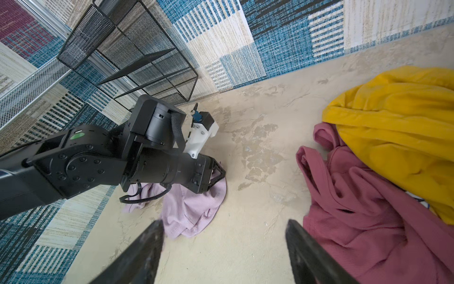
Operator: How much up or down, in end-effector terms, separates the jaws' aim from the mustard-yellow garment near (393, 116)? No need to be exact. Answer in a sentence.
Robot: The end-effector-frame vertical offset from the gripper line to the mustard-yellow garment comes out to 24 mm up.
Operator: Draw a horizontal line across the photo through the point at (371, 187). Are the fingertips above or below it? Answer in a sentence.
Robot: The fingertips appear below the point at (371, 187) in the photo.
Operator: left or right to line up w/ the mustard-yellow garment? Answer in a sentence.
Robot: With respect to the fingers, the mustard-yellow garment is located on the right.
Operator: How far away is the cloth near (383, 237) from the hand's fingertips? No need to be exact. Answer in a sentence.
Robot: The cloth near (383, 237) sits 204 mm from the gripper's fingertips.
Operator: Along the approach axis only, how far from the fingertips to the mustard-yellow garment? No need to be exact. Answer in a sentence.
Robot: Measured along the approach axis, the fingertips are short of the mustard-yellow garment by 120 mm.
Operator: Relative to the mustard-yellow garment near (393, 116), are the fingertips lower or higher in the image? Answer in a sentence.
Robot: In the image, the fingertips appear lower than the mustard-yellow garment near (393, 116).
